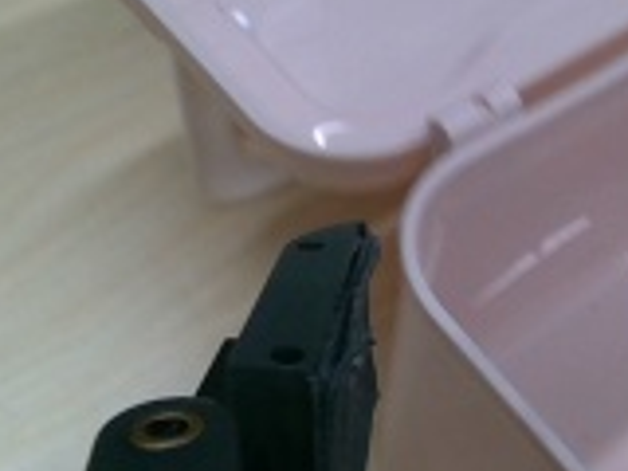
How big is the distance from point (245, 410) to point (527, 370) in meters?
0.219

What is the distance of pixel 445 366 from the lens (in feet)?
0.546

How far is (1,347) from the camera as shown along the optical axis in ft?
0.950

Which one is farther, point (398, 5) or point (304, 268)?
point (398, 5)

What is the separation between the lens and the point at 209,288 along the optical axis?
0.986ft

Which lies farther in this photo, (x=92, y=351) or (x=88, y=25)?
(x=88, y=25)

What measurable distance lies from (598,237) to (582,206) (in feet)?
0.140

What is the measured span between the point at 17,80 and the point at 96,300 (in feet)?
0.337

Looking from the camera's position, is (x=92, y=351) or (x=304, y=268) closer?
(x=304, y=268)

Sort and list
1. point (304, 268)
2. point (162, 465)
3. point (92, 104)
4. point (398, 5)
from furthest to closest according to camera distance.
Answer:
point (92, 104)
point (398, 5)
point (304, 268)
point (162, 465)

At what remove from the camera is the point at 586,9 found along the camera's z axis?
22.2 centimetres

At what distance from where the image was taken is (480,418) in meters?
0.165

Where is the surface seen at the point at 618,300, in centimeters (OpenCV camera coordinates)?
(10.9, 2.3, 29.2)

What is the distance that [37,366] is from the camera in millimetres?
286

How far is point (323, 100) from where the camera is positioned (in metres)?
0.221

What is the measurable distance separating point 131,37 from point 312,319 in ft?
0.975

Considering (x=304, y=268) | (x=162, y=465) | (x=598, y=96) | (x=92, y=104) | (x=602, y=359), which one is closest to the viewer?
(x=162, y=465)

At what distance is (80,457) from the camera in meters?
0.270

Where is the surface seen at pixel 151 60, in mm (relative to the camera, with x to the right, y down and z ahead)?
(-63, -69, 354)

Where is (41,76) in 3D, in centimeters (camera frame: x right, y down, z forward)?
(-10.3, -6.1, 34.8)

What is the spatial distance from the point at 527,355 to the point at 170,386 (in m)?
0.118

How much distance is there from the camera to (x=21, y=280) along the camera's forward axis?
0.302 m

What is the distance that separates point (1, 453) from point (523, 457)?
0.582 ft
